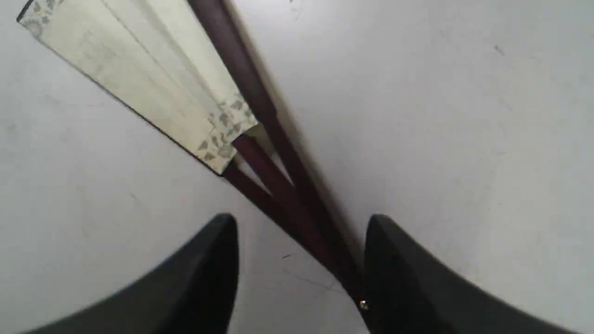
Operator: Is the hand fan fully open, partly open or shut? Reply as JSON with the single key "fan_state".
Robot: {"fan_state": "partly open"}
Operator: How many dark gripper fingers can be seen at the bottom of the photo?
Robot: Two gripper fingers.
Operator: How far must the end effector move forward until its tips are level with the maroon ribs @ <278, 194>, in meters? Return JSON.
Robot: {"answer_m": 0.119}
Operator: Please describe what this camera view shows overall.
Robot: A folding hand fan with dark maroon ribs and a cream, pattern-edged leaf lies on a plain pale grey surface. Its narrow end points toward the blurry dark gripper fingers at the bottom of the view.
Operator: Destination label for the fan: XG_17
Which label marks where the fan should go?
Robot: The fan should go to the spot labelled XG_17.
